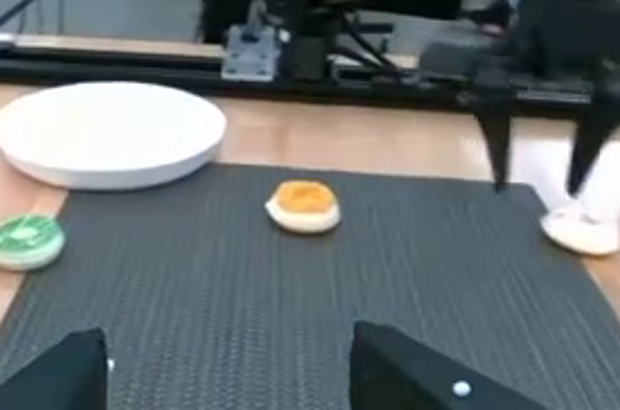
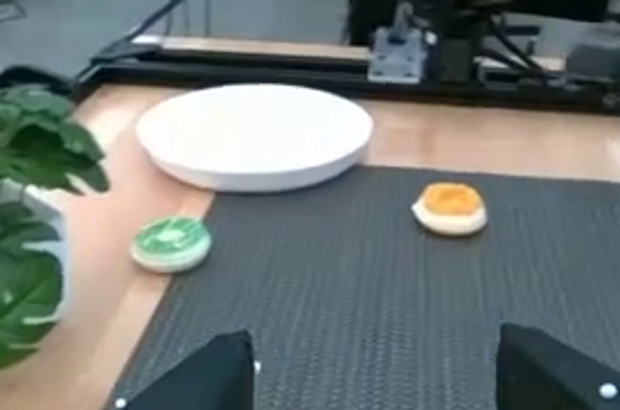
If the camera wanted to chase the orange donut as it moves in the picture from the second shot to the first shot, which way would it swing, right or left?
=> Left.
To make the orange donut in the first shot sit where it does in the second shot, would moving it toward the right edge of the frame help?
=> Yes.
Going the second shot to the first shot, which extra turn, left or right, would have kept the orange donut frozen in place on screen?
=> Left.
